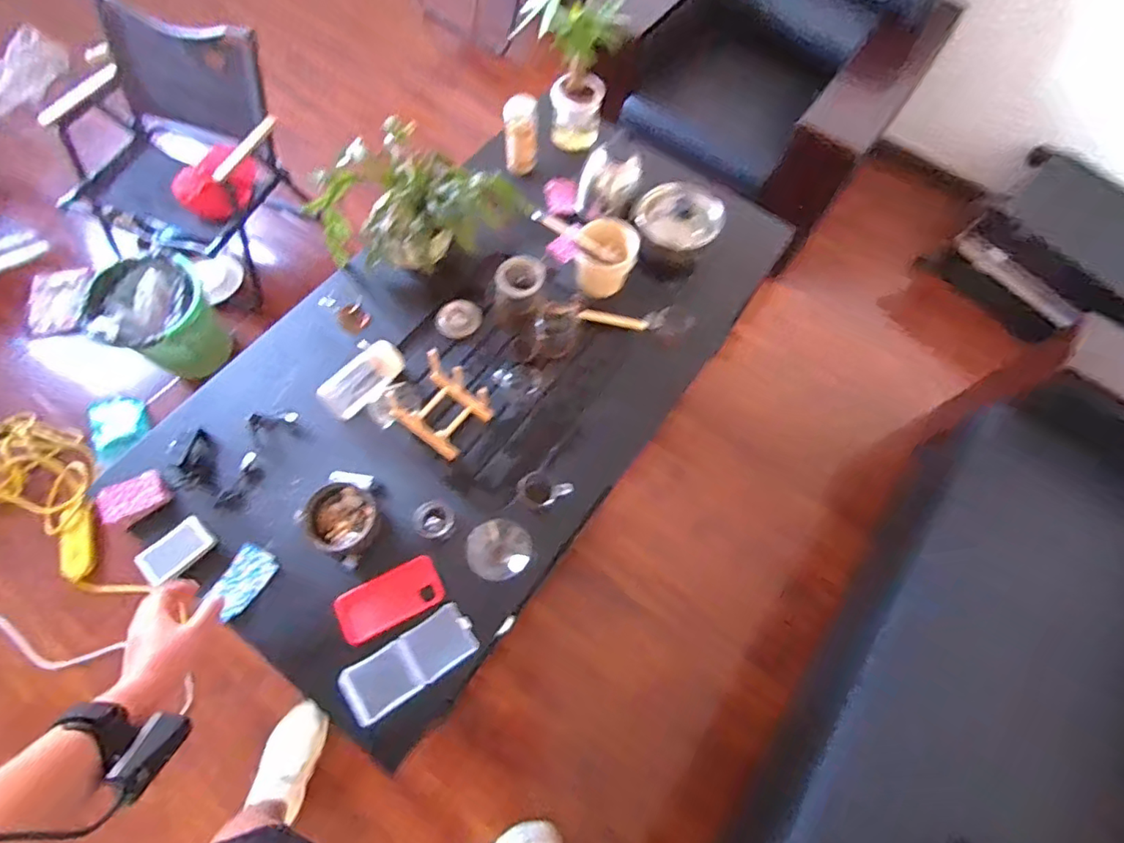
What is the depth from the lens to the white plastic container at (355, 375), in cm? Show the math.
Edge pixels: (328, 409), (399, 350)
Actual size across the view ≈ 16.5 cm
Size in pixels = √((399 − 328)² + (409 − 350)²) = 92 px
Focal length ≈ 550 px
Depth = focal length × actual size / size in pixels = 550 × 16.5 / 92 = 98.6 cm
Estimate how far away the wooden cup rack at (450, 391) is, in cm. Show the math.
Edge pixels: (387, 395), (457, 458)
Actual size across the view ≈ 16.6 cm
Size in pixels = √((457 − 387)² + (458 − 395)²) = 94 px
Depth = focal length × actual size / size in pixels = 550 × 16.6 / 94 = 97.1 cm
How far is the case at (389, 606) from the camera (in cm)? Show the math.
Edge pixels: (338, 625), (439, 575)
Actual size across the view ≈ 18.1 cm
Size in pixels = √((439 − 338)² + (625 − 575)²) = 113 px
Depth = focal length × actual size / size in pixels = 550 × 18.1 / 113 = 88.1 cm
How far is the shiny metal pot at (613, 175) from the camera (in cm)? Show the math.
Edge pixels: (625, 133), (582, 220)
Actual size across the view ≈ 20.3 cm
Size in pixels = √((625 − 582)² + (220 − 133)²) = 97 px
Depth = focal length × actual size / size in pixels = 550 × 20.3 / 97 = 115.1 cm
